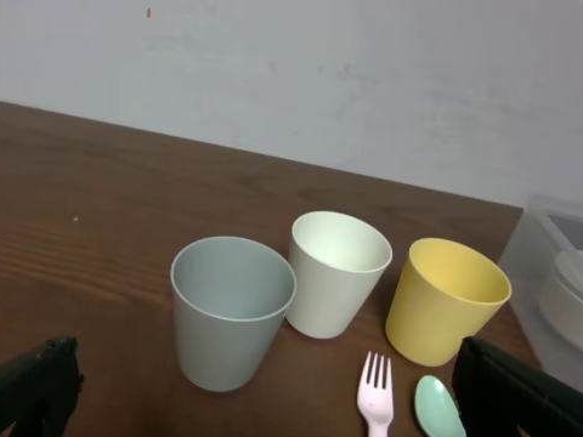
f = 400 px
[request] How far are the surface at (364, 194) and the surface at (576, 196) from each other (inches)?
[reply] Approx. 13.4 inches.
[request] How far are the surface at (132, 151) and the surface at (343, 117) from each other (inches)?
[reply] Approx. 11.9 inches.
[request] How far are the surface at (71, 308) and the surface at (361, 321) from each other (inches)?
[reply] Approx. 9.4 inches.
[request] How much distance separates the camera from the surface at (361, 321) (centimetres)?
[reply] Approx. 35.4 centimetres.
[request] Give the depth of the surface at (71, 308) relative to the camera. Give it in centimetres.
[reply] Approx. 28.7 centimetres.
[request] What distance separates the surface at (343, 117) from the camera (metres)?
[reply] Approx. 0.578 metres.
